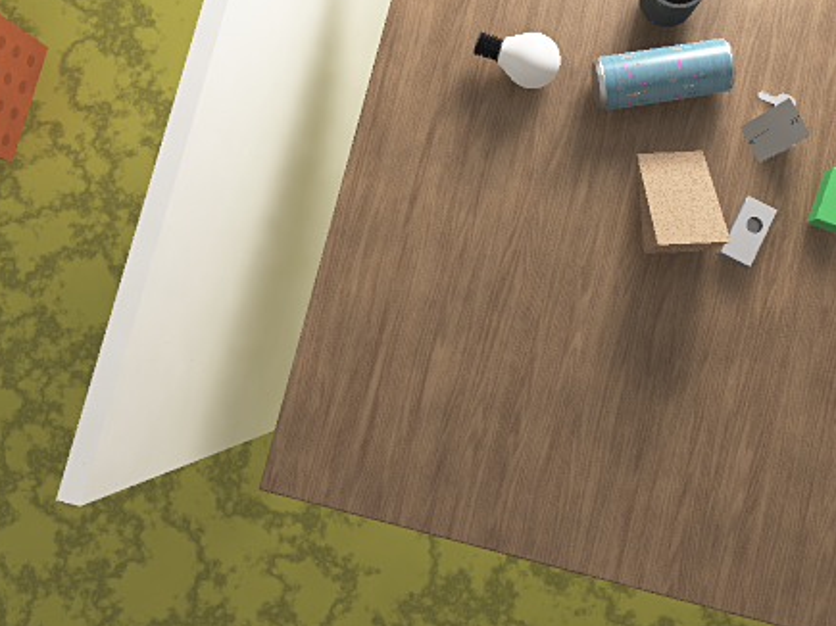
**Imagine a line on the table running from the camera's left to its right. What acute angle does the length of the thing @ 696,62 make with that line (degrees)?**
8 deg

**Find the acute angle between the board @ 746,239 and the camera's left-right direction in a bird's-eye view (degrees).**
62 deg

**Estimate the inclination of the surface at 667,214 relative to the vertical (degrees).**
53 deg

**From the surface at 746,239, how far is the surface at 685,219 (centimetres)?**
8.0 centimeters

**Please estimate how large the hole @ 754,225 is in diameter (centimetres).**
1.6 centimeters

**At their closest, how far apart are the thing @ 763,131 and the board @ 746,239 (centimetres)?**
4.1 centimeters

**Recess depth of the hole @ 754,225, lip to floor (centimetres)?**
1.3 centimeters

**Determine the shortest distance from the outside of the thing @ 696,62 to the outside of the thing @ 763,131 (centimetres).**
3.8 centimeters

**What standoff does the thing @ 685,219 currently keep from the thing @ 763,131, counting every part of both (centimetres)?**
4.6 centimeters

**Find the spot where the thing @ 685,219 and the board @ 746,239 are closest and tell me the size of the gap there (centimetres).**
0.6 centimeters

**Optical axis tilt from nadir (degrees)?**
5 deg

